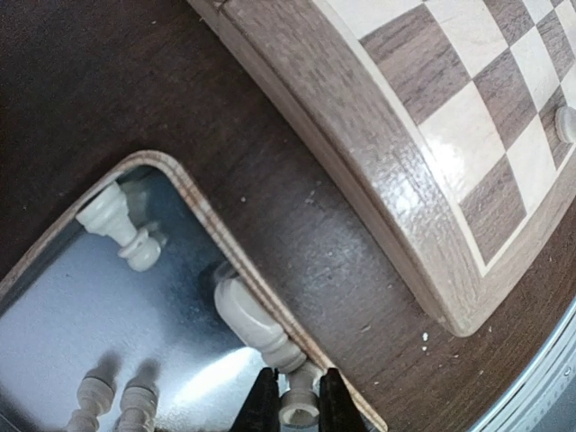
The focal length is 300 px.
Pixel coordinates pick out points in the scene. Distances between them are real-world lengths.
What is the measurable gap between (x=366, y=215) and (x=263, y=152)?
4.0cm

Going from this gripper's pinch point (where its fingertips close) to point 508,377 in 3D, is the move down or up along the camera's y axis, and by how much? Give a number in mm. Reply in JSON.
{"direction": "down", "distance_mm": 57}

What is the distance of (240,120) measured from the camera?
92mm

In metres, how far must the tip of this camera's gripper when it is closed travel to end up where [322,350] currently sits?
0.025

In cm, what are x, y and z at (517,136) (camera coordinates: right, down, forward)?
(8.4, -3.3, 9.0)

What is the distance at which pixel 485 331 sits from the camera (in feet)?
0.463

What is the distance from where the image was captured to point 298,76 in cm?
6.9

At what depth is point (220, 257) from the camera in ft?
0.319

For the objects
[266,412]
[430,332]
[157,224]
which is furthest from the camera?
[430,332]

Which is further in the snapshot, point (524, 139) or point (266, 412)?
point (524, 139)

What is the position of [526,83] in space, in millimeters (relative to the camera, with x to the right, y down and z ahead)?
(91, -56, 87)

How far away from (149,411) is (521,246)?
0.165 meters

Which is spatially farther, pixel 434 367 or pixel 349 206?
pixel 434 367

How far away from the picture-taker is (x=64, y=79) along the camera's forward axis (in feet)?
0.244

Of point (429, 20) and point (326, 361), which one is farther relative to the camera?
point (326, 361)

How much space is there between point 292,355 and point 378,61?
0.314ft

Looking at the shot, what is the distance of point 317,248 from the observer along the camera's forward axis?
0.107 m

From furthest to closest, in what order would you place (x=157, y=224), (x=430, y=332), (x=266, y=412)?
(x=430, y=332) → (x=157, y=224) → (x=266, y=412)

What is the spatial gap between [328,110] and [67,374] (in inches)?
5.52

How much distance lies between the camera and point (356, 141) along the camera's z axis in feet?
0.250

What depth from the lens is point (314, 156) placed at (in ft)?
0.328

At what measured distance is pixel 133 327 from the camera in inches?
3.74

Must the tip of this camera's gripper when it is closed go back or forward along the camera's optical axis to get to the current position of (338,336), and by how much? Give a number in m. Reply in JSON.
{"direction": "forward", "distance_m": 0.023}

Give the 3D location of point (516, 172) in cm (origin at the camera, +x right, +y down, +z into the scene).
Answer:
(8.3, -2.0, 9.3)

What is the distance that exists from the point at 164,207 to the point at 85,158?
0.034 metres

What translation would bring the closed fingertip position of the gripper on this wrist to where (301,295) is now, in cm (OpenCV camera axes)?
(0.1, -2.7, 1.6)
